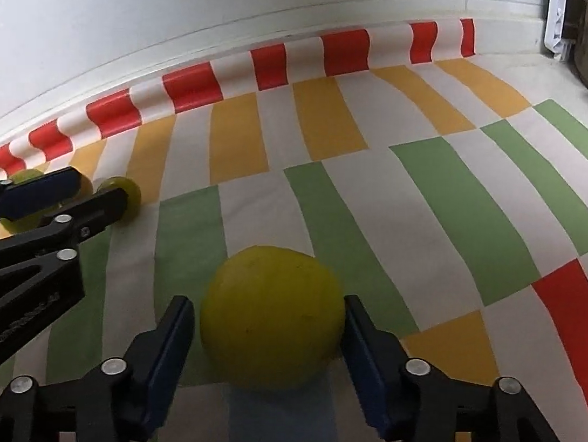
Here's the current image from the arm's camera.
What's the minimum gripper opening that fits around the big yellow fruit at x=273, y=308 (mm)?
46 mm

